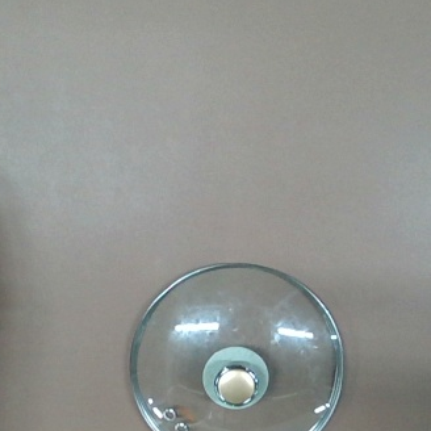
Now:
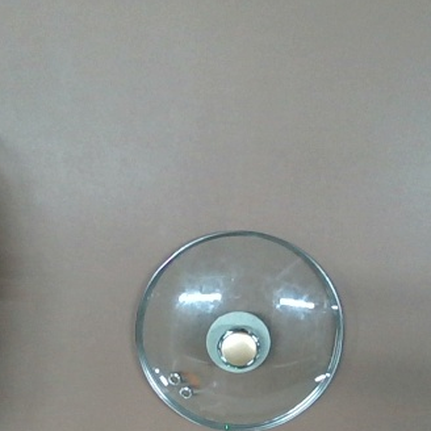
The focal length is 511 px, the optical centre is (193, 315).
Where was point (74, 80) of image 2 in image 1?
[68, 108]
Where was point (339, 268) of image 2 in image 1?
[339, 302]
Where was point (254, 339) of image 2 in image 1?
[251, 376]
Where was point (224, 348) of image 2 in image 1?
[221, 385]
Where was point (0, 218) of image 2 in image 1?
out of view
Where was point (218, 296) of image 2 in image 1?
[215, 329]
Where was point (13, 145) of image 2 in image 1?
[5, 173]
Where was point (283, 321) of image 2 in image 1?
[282, 356]
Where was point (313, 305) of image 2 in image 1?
[313, 337]
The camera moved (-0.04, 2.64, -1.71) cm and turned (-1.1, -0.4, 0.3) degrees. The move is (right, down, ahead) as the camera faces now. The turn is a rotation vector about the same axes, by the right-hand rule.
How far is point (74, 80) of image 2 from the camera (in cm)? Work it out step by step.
In image 1: (68, 108)
Lens distortion: small
Without the rotation = (68, 108) rotated by (1.1, 0.4, -0.3) degrees = (70, 98)
Disparity in y = 98 − 80 = 18 px
Pixels from centre = 98 − 315 = -217 px
Depth = (focal length × move down − pixels from centre × move ahead) ÷ disparity = (511 × 2.64 − (-217) × (-1.71)) ÷ 18 = (1349.04 − 371.07) ÷ 18 = 977.97 ÷ 18 = 54.3 cm
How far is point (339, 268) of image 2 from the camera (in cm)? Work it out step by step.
In image 1: (339, 302)
Lens distortion: small
Without the rotation = (339, 302) rotated by (1.1, 0.4, -0.3) degrees = (343, 291)
Disparity in y = 291 − 268 = 23 px
Pixels from centre = 291 − 315 = -24 px
Depth = (focal length × move down − pixels from centre × move ahead) ÷ disparity = (511 × 2.64 − (-24) × (-1.71)) ÷ 23 = (1349.04 − 41.04) ÷ 23 = 1308 ÷ 23 = 56.9 cm
